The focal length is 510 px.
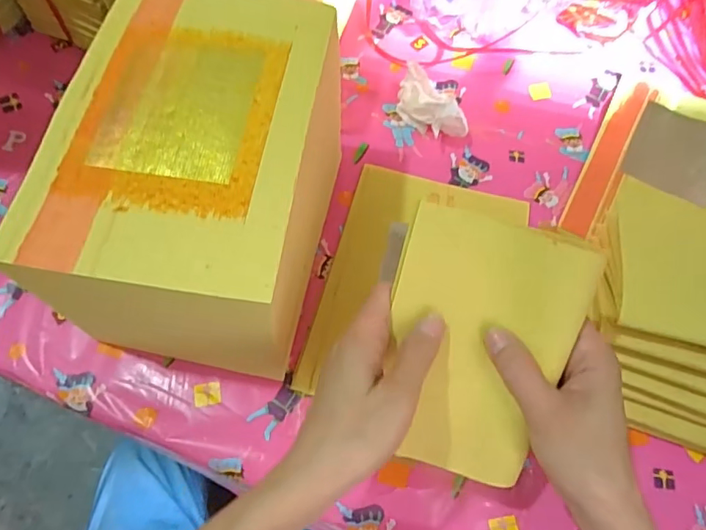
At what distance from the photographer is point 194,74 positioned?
34.3 centimetres

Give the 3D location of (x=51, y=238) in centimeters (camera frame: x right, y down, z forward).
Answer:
(-17.1, -1.5, 29.0)

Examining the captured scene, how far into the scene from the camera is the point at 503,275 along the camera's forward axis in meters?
0.298

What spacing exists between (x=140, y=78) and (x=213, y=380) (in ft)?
0.769

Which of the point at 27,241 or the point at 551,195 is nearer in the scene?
the point at 27,241

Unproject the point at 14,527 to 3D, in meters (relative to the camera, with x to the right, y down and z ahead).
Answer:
(-0.670, 0.519, 1.011)

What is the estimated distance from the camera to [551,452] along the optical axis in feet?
0.925

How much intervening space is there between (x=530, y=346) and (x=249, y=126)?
0.220 meters

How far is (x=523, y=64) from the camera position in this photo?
1.885 ft

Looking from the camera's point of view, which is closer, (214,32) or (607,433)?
(607,433)

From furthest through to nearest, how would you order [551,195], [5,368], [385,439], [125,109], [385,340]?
[551,195]
[5,368]
[125,109]
[385,340]
[385,439]

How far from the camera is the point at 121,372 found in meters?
0.413

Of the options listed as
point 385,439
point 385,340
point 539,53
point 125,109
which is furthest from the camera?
point 539,53

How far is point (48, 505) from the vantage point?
3.373 ft

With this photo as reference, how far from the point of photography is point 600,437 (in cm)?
27.7

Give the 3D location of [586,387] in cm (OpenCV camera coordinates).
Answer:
(13.3, 7.0, 29.2)

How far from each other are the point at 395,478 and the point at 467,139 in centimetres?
33.5

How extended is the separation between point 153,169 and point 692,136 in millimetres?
534

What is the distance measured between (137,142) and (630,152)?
47.5 centimetres

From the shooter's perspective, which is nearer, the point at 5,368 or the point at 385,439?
the point at 385,439

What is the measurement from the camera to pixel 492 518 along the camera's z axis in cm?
38.0

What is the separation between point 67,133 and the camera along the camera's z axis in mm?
321

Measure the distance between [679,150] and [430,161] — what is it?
0.261 meters
